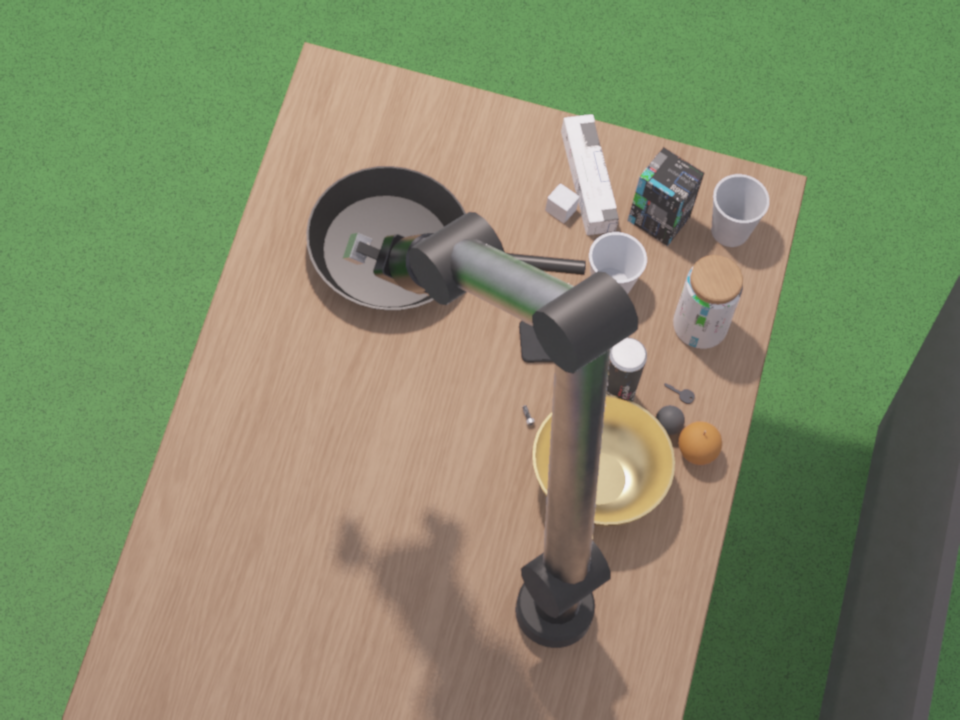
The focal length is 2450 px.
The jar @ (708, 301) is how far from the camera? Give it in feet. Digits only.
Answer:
11.2
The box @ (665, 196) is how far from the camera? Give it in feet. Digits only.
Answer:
11.5
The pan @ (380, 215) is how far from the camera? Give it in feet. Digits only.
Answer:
11.8
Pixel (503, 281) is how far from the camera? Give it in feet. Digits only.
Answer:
9.2
